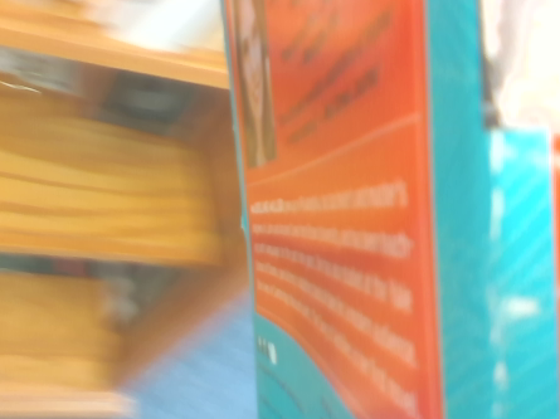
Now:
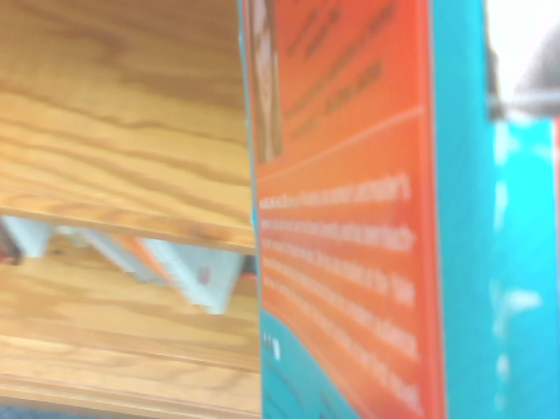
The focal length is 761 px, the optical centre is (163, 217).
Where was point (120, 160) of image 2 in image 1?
out of view
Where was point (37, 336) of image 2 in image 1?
out of view
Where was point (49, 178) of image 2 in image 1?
out of view
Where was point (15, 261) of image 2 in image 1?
out of view
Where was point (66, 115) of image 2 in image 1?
out of view
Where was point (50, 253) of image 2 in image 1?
out of view
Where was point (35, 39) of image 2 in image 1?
out of view
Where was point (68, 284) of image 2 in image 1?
out of view
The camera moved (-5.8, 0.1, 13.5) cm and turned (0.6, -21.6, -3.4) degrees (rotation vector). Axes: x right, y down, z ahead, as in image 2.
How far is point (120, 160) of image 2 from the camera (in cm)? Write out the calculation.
In image 1: out of view, so can't triangulate
Estimated depth: about 65.2 cm
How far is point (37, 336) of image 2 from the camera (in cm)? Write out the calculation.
In image 1: out of view, so can't triangulate
Estimated depth: about 92.0 cm
